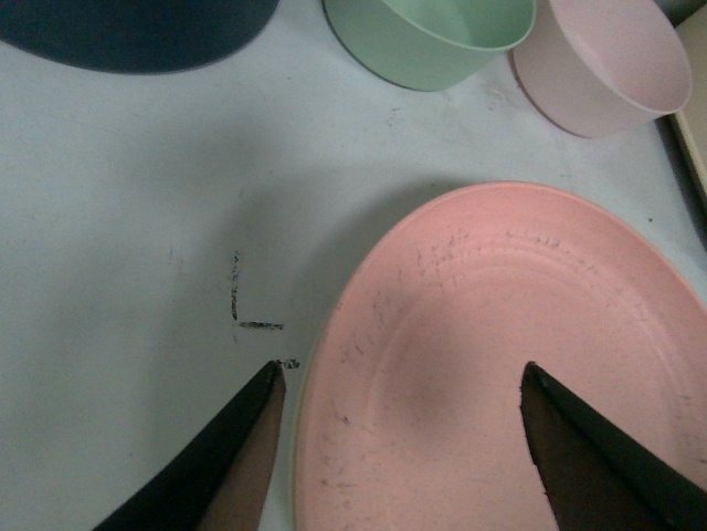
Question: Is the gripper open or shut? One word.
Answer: open

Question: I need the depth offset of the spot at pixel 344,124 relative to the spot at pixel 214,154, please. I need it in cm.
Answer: 3.2 centimetres

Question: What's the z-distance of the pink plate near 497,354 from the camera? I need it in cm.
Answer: 19.4 centimetres

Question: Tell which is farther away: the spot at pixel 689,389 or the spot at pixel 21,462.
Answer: the spot at pixel 689,389

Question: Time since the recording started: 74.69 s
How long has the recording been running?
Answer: 74.69 s

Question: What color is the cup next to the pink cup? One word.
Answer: green

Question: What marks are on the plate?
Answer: dark scratches and scuffs

